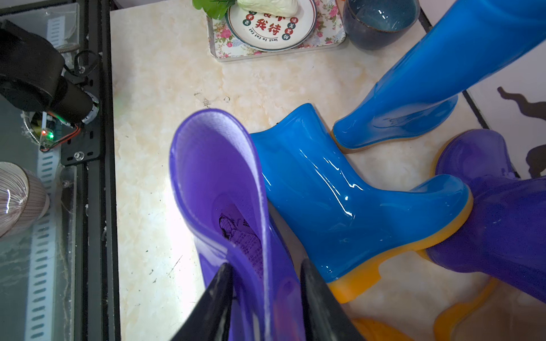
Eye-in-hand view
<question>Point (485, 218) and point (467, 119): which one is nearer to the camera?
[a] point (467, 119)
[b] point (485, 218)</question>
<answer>b</answer>
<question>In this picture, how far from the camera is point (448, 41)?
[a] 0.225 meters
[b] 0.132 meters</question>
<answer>b</answer>
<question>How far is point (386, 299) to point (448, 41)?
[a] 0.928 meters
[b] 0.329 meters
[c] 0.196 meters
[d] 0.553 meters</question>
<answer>b</answer>
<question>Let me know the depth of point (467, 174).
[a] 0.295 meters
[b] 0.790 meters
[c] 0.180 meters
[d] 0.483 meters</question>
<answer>a</answer>
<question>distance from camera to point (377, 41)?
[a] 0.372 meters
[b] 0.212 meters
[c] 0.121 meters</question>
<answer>a</answer>
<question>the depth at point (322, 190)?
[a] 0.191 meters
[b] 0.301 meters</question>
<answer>b</answer>
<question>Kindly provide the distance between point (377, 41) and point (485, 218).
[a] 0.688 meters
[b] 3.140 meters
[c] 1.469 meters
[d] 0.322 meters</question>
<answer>d</answer>
